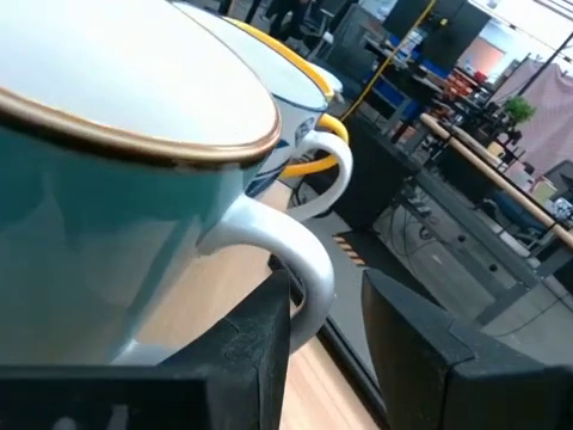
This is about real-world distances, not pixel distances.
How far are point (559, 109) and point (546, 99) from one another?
120mm

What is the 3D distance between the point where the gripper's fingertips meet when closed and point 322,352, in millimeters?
349

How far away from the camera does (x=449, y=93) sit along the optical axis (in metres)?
3.102

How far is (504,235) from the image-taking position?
283.9 centimetres

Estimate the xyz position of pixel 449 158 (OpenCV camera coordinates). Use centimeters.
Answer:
(123.2, -42.8, 288.8)

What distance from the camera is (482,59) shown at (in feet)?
11.334

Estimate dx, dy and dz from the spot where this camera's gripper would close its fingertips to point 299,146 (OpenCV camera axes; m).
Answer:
(-0.007, -0.050, 0.064)

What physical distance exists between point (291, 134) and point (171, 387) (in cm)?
13.8

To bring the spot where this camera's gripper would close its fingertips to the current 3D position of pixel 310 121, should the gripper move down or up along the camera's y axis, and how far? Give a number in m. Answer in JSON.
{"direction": "up", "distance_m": 0.060}

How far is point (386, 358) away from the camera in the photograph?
0.085 meters

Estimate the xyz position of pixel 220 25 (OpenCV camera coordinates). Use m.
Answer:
(-0.034, -0.098, 0.200)

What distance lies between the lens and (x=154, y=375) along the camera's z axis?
0.034 m

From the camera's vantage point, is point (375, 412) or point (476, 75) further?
point (476, 75)

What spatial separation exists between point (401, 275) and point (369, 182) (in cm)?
65.7

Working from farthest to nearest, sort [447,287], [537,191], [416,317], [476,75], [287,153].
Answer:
[476,75]
[447,287]
[537,191]
[287,153]
[416,317]

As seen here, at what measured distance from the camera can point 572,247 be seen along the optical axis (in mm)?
2219

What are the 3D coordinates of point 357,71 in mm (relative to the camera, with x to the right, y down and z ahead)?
(665, -1341, 3591)

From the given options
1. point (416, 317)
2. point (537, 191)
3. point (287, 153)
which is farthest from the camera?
point (537, 191)

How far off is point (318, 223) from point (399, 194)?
69.2 cm

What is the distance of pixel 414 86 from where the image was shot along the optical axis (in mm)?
2896

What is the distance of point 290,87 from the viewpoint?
0.609 feet

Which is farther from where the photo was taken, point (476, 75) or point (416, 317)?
point (476, 75)

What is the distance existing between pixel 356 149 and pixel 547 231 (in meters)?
1.342

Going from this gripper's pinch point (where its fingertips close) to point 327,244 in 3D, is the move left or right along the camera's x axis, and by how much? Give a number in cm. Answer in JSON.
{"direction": "right", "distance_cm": 24.1}

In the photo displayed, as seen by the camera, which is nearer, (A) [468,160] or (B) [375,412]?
(B) [375,412]

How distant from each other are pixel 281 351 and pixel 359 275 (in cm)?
227.2

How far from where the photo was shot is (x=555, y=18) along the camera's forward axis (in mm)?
3348
